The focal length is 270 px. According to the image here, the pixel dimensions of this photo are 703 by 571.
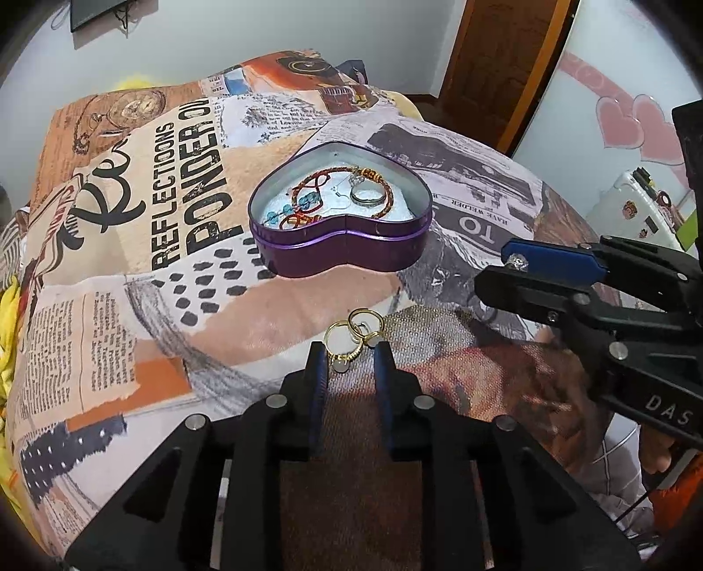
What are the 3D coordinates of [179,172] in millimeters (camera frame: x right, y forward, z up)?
(-159, 195, 101)

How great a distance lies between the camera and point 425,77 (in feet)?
5.20

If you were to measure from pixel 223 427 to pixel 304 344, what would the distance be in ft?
0.21

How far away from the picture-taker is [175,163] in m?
0.20

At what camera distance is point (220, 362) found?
0.11 meters

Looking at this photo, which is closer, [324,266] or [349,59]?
[324,266]

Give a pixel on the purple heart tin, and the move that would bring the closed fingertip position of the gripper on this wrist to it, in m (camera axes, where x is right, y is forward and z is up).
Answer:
(338, 229), offset (-0.006, 0.000, 0.061)

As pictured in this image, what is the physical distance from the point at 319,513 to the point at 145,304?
0.14 m

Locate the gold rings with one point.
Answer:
(357, 333)

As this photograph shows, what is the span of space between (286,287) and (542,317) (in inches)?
4.84

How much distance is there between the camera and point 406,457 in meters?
0.06

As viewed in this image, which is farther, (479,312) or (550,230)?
(550,230)

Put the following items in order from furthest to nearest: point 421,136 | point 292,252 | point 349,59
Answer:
point 349,59, point 421,136, point 292,252

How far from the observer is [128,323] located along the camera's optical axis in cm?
10.8

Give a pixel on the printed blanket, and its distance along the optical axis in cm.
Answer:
(132, 308), 11.7 cm

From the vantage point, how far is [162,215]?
0.562 feet

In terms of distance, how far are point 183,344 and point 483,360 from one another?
15.2 cm

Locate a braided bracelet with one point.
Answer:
[389,197]

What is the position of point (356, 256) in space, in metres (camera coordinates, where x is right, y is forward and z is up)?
(0.002, 0.145, 0.015)

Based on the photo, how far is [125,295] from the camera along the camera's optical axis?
0.390 feet

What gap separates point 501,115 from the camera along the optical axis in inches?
53.26
